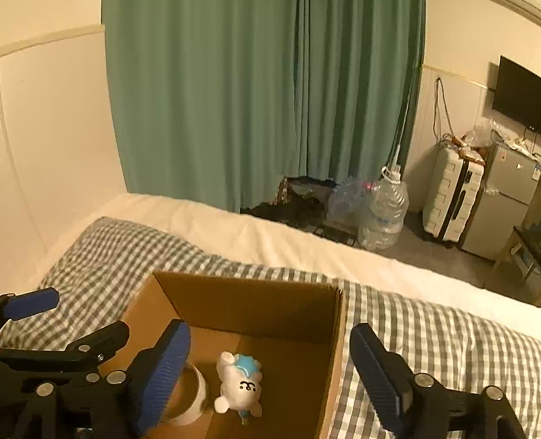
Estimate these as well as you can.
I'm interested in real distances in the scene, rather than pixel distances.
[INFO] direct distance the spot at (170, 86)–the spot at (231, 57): 0.49 m
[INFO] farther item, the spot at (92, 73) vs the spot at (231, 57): the spot at (231, 57)
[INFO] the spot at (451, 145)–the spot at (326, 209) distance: 1.03 m
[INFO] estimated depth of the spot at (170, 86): 0.97 m
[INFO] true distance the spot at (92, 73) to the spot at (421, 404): 0.89 m
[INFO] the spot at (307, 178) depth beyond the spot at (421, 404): 2.37 m
